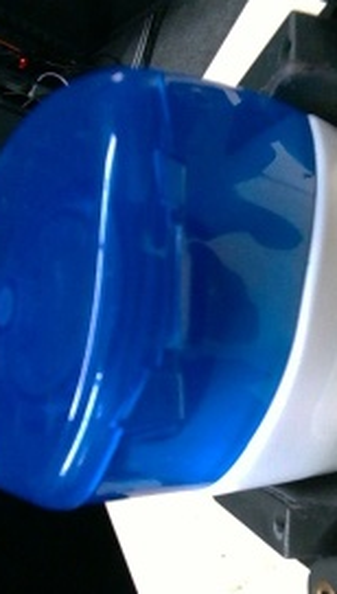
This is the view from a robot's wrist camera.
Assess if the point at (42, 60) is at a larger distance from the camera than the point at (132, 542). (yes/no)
Yes.

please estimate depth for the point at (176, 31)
~1.52 metres.

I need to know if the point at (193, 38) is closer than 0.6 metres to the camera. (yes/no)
No.

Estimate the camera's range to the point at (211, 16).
~1.42 metres.

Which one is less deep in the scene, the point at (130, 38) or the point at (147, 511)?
The point at (147, 511).

